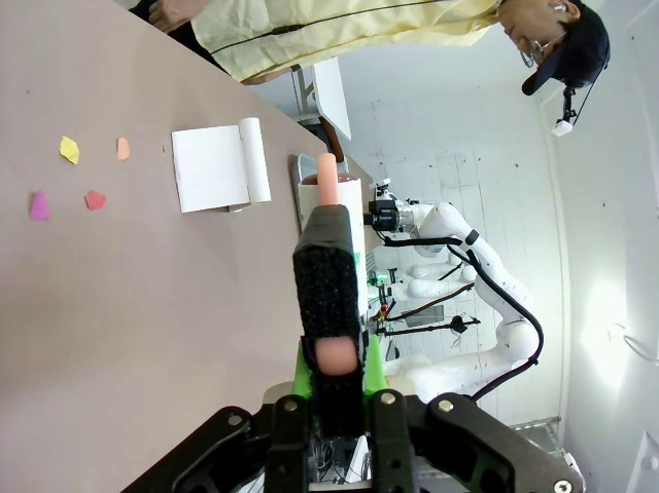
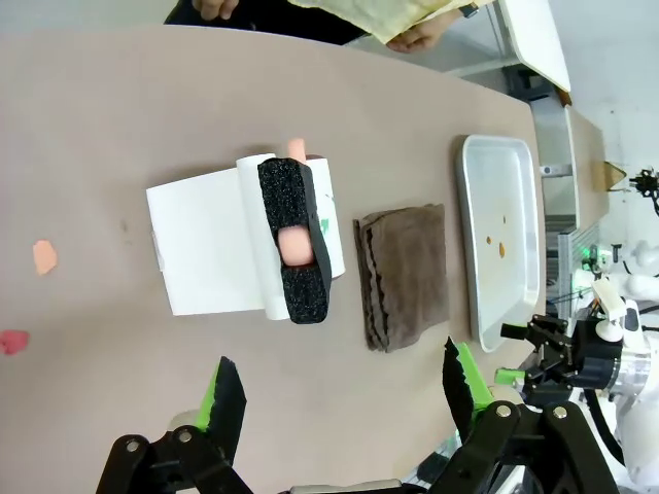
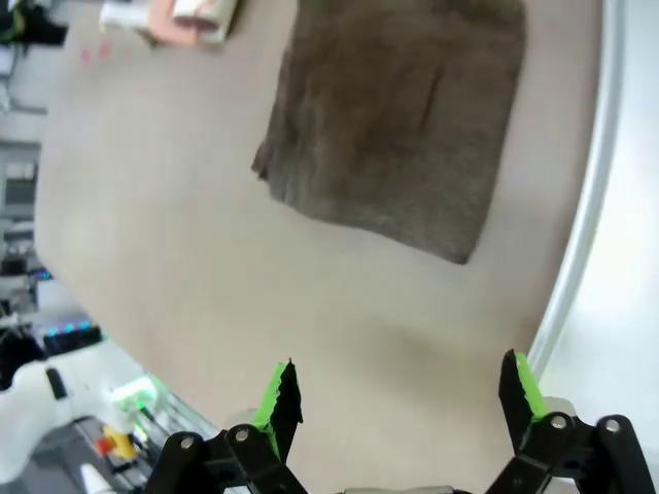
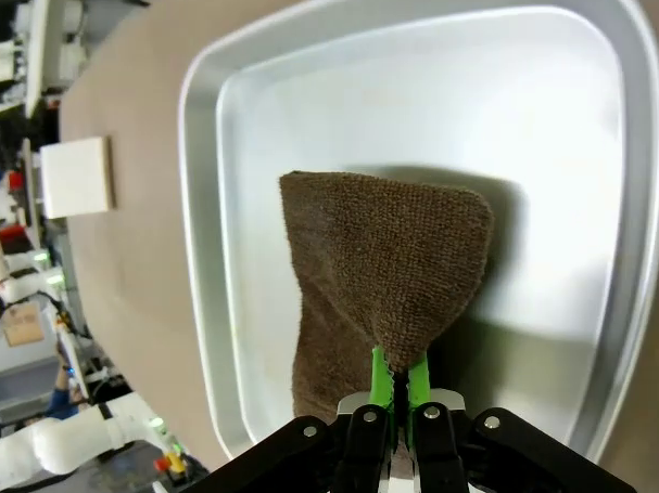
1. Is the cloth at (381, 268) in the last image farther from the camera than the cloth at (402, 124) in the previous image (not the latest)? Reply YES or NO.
NO
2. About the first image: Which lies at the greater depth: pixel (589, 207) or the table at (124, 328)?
Pixel (589, 207)
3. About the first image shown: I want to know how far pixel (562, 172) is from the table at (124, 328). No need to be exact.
167 in
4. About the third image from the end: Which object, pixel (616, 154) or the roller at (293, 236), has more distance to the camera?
Pixel (616, 154)
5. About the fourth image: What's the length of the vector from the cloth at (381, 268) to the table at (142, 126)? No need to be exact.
14 in
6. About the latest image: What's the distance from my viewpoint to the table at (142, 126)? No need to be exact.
15 in
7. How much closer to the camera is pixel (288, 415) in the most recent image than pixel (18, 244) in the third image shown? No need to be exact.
48 in
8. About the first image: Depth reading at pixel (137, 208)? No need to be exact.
14 in
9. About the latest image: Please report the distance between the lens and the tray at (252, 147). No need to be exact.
10 in
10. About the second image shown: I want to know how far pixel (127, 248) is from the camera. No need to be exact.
10 in
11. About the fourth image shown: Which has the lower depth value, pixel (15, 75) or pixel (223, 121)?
Pixel (223, 121)
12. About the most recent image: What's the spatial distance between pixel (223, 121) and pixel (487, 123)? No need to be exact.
8 in
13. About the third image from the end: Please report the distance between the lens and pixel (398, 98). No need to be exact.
18 in
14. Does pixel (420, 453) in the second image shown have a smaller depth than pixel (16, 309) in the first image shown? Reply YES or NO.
NO
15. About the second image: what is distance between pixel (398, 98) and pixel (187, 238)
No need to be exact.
13 in
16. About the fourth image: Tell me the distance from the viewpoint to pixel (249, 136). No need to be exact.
10 in
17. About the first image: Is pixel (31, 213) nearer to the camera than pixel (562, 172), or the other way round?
Pixel (31, 213)
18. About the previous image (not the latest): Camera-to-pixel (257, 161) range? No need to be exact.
10 in
